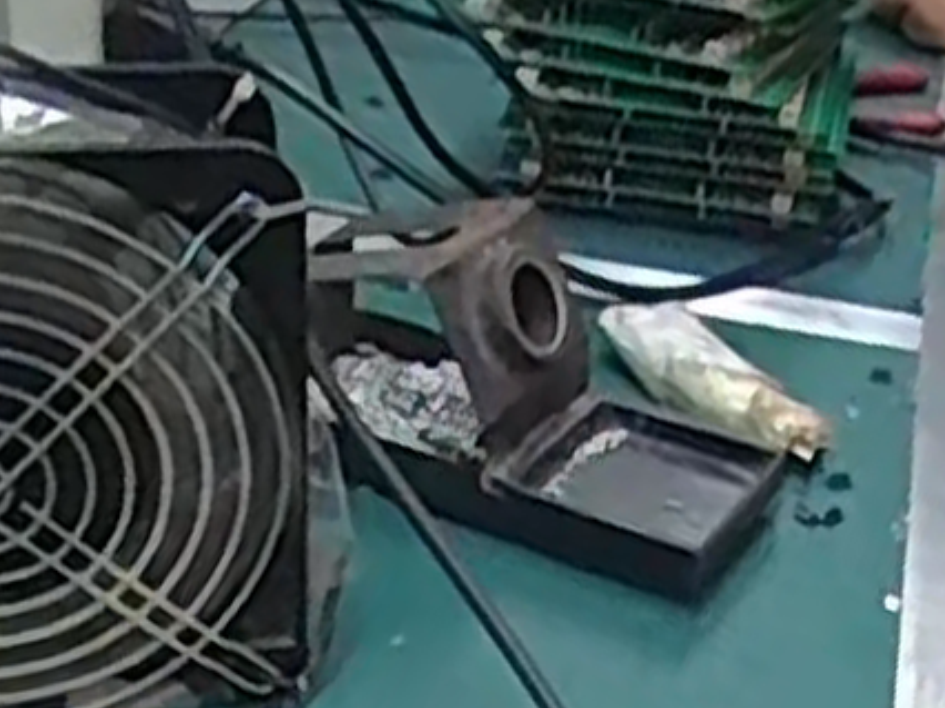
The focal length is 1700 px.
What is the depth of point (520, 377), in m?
0.482
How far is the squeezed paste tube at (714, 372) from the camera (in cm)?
57.7
